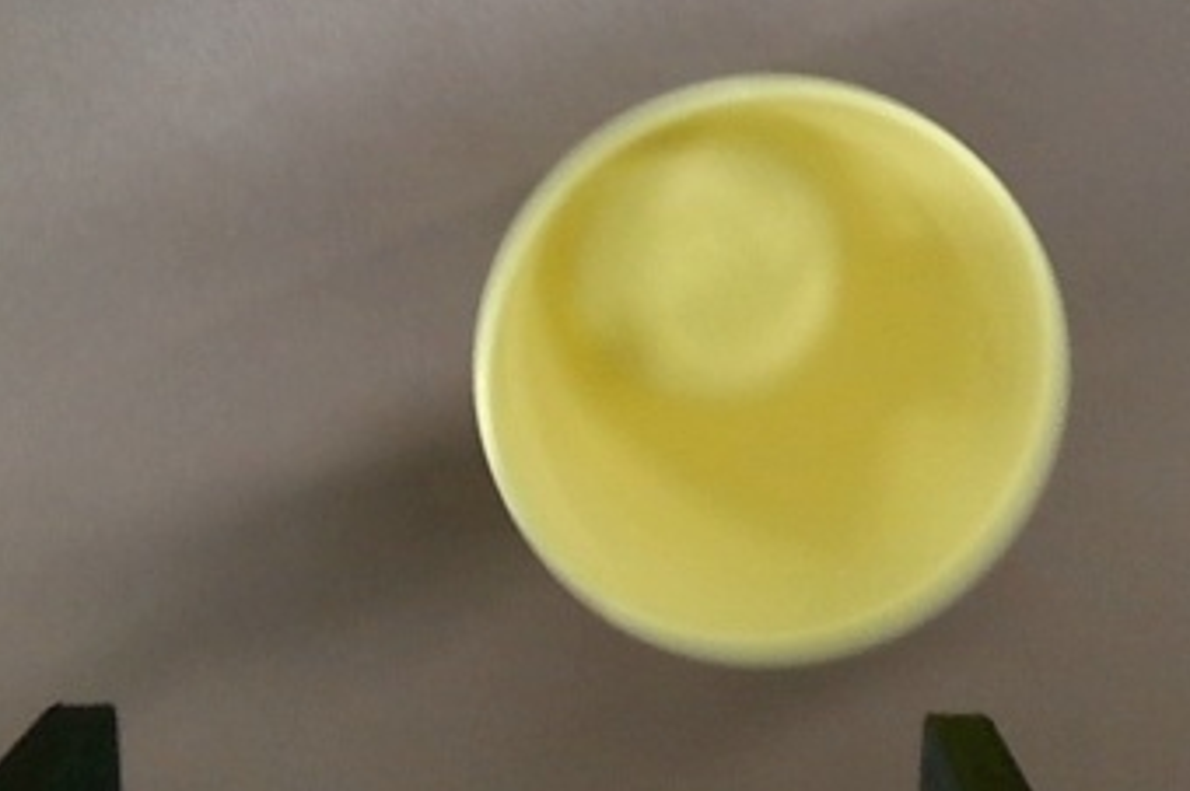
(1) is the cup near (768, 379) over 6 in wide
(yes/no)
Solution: no
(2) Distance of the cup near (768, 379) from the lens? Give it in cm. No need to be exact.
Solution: 26
